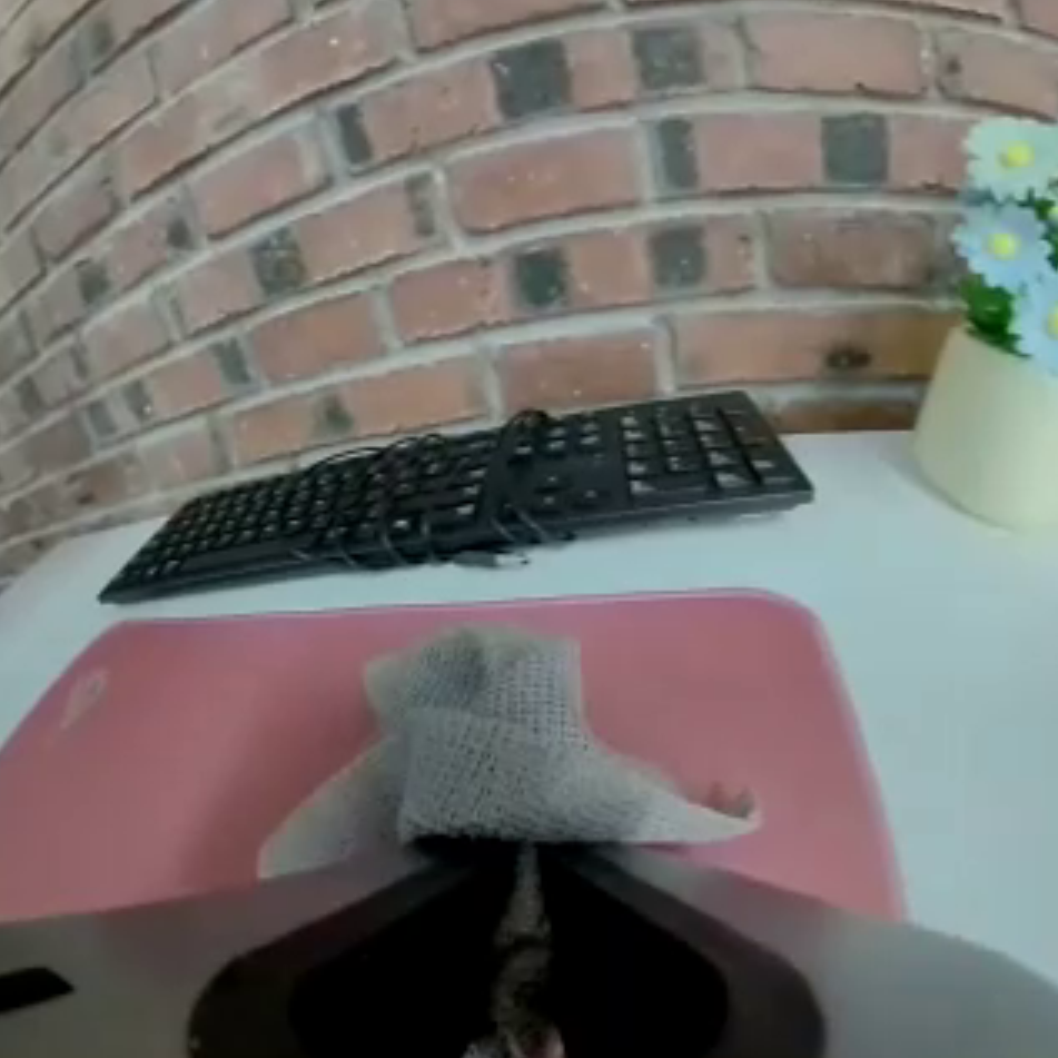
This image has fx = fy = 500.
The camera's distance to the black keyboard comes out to 24.8 cm.
